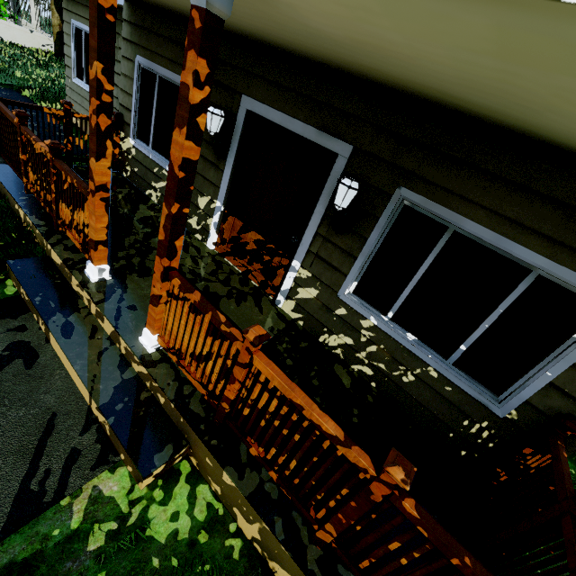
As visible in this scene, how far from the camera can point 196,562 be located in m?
2.00

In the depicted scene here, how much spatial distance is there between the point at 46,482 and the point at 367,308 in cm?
318

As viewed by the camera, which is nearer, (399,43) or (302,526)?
(399,43)

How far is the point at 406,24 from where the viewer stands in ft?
3.94

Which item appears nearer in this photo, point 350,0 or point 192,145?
point 350,0

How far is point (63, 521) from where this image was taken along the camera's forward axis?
1970 millimetres

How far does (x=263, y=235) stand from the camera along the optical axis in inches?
162

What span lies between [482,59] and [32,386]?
3.83m

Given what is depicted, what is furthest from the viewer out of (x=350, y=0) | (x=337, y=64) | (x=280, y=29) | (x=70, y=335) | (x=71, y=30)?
(x=71, y=30)

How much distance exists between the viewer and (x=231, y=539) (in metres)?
2.18

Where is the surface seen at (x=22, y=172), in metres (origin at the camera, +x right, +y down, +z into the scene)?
(-3.69, -1.61, 4.01)

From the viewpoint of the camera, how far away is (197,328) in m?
2.34

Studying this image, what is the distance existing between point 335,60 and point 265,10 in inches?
32.7

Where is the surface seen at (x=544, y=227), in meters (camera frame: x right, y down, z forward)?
(2.01, -0.48, 2.26)

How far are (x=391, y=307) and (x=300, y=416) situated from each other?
4.98ft

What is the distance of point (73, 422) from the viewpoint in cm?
244

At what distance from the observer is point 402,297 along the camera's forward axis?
122 inches

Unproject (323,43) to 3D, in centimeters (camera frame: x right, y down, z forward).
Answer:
(26, -178, 210)

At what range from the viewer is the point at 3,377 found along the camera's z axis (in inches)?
99.7

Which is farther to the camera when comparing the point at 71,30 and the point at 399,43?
the point at 71,30

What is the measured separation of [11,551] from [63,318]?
1.87 meters

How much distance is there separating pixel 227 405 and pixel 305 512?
92 cm

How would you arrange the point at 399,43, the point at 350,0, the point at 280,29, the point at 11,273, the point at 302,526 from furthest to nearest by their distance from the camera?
1. the point at 11,273
2. the point at 280,29
3. the point at 302,526
4. the point at 399,43
5. the point at 350,0
